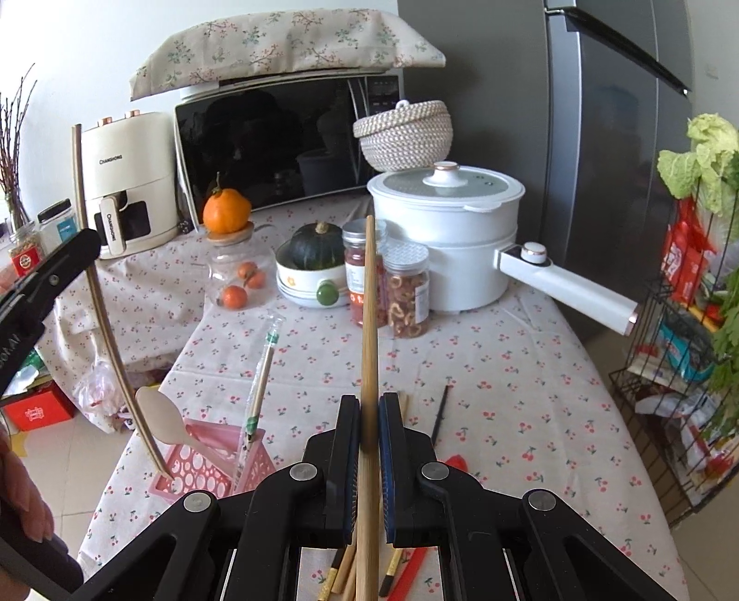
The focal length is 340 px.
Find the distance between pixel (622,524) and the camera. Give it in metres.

0.208 metres.

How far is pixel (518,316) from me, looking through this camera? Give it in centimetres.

49.2 centimetres.

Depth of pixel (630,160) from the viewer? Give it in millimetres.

562 millimetres.

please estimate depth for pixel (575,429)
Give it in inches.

12.5 inches.

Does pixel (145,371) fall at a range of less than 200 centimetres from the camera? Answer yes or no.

Yes.

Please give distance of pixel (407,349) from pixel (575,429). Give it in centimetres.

23.9 centimetres.

